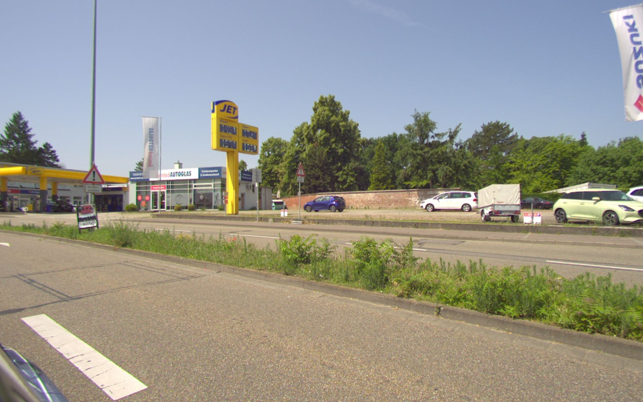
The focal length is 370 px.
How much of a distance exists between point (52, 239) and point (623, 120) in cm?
2194

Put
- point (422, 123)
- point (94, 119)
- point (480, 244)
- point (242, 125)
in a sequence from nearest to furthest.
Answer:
point (480, 244) < point (94, 119) < point (242, 125) < point (422, 123)

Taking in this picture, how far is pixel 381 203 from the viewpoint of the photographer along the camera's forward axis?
4350 cm

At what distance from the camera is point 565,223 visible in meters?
14.3

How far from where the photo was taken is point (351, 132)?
62.6 metres

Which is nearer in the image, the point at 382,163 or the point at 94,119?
the point at 94,119

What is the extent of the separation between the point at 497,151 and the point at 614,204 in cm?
6004

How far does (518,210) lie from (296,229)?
33.3 ft

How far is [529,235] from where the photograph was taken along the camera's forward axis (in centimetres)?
1341

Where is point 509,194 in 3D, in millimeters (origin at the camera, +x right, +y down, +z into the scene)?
(8253, -271, 15878)

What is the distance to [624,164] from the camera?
62.0 meters

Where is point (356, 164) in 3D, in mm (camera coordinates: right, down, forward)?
(6708, -6888, 70118)

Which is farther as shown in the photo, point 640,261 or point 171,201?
point 171,201

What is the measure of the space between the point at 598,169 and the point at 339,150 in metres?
41.9

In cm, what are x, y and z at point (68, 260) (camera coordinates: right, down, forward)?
(-678, 153, 990)

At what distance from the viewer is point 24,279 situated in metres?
7.30

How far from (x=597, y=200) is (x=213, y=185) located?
112 feet

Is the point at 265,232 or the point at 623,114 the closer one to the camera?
the point at 623,114

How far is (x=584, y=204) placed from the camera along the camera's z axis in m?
14.9

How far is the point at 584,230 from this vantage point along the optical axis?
43.4 feet

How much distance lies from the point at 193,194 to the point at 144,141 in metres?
11.8

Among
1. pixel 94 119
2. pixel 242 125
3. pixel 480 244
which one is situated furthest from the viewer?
pixel 242 125

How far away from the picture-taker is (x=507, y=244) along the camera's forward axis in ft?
38.5
